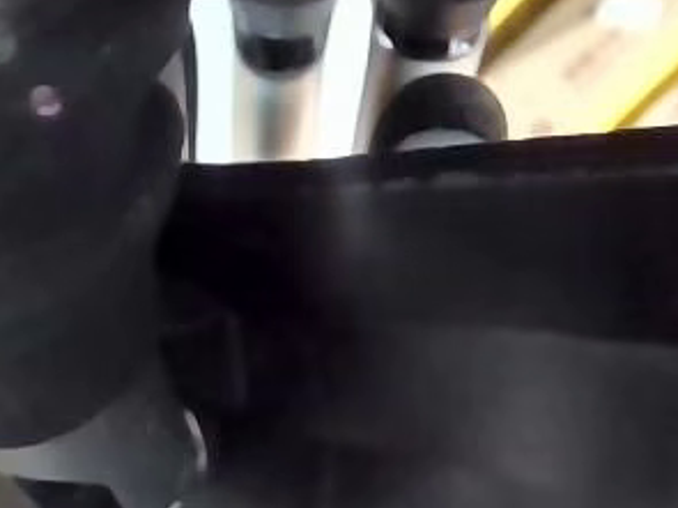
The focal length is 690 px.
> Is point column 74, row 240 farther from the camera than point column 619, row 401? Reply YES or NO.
NO
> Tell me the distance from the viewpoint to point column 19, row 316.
2.2 inches
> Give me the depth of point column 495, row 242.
3.5 inches
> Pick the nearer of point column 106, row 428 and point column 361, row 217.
point column 106, row 428
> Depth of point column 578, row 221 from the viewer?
3.4 inches
